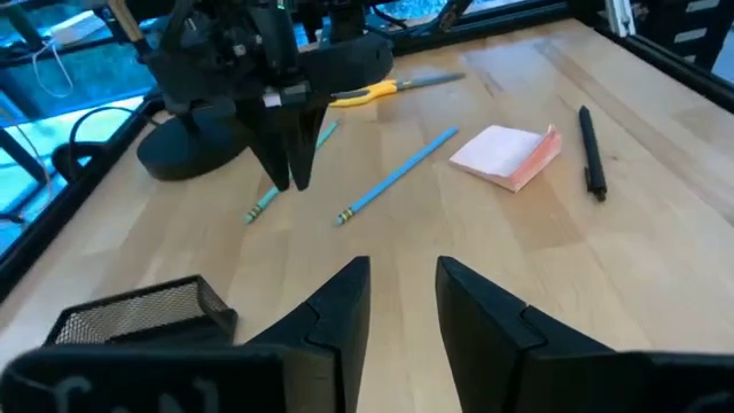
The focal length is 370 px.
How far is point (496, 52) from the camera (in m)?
0.542
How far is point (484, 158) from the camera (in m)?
0.358
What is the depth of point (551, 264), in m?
0.265
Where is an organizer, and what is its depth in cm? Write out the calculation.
Position in the image: (139, 312)
Edge pixels: (60, 315), (232, 309)
Apparent size = sqrt((232 - 60)^2 + (315 - 309)^2) = 172 px
Physical size ≈ 13.8 cm
Depth = focal length * physical size / apparent size = 370 * 13.8 / 172 = 29.7 cm
